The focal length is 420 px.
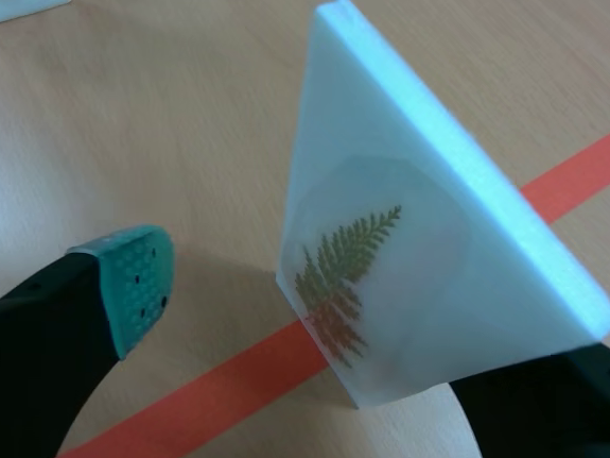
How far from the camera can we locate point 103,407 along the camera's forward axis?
14.3 centimetres

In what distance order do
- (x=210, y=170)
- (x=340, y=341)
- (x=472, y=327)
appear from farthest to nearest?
1. (x=210, y=170)
2. (x=340, y=341)
3. (x=472, y=327)

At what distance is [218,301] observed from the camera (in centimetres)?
16.0

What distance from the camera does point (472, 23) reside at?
0.231 meters

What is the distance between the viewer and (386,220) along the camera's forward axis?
7.2 cm

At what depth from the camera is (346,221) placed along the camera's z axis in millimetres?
85

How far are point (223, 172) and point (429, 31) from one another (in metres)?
0.141

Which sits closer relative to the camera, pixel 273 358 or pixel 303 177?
pixel 303 177

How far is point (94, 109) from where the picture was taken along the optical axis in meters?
0.195

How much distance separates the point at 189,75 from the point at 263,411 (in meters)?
0.158

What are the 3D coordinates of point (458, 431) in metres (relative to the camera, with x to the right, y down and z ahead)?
(0.054, 0.072, 0.143)

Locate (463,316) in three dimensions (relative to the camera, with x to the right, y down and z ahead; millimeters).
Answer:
(26, 14, 67)

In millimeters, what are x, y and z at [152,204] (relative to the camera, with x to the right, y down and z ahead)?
(-64, -10, 176)

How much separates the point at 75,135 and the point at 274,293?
11.6 centimetres

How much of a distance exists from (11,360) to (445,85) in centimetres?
20.8

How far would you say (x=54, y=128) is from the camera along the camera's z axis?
0.190 m

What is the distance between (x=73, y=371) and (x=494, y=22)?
26.0 cm

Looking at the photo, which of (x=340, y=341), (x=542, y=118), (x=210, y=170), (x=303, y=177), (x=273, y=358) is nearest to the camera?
(x=303, y=177)

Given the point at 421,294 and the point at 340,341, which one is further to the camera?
the point at 340,341

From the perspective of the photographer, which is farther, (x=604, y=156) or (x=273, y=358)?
(x=604, y=156)

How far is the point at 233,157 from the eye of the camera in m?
0.187

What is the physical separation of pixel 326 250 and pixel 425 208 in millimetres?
43

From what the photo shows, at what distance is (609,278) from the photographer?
6.68 inches
